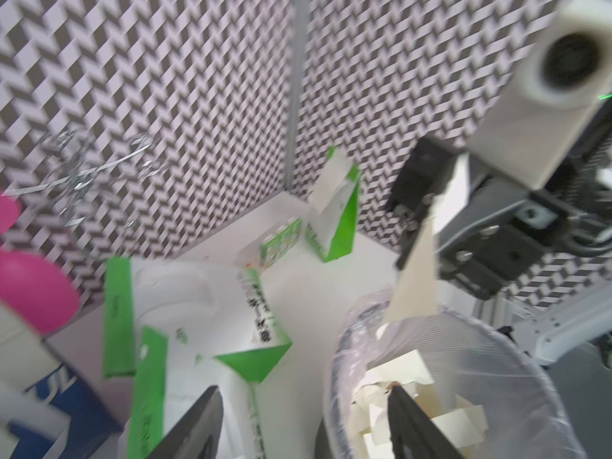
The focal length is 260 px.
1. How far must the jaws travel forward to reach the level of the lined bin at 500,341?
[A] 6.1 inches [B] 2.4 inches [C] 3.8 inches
[A]
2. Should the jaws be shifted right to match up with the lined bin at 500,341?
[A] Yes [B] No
[A]
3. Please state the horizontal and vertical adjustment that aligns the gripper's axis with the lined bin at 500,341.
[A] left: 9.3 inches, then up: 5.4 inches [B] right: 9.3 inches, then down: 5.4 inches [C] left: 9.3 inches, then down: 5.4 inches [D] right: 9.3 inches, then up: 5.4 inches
[B]
